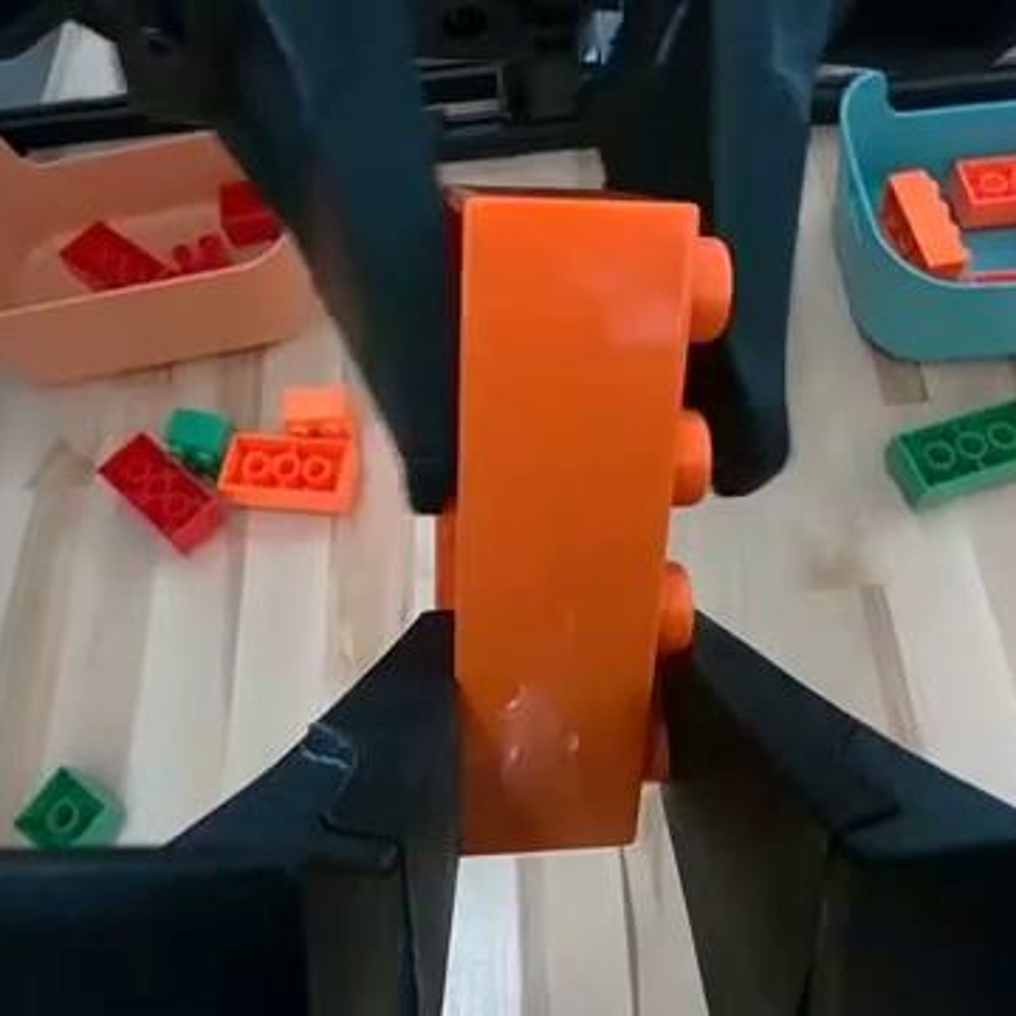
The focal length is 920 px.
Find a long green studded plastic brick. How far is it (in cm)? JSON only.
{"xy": [196, 436], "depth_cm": 46.6}
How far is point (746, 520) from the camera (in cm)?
44.5
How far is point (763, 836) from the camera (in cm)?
7.1
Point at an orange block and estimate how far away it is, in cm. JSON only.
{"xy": [1011, 187], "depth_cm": 49.2}
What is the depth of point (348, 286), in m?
0.08
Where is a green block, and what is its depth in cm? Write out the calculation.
Position in the image: (980, 450)
Opposite edges: (956, 419), (978, 489)
Size in the image = √((978 - 956)² + (489 - 419)²) = 73 px
True size ≈ 3.6 cm
Distance from the camera = focal length × true size / size in the image = 920 × 3.6 / 73 = 45.4 cm
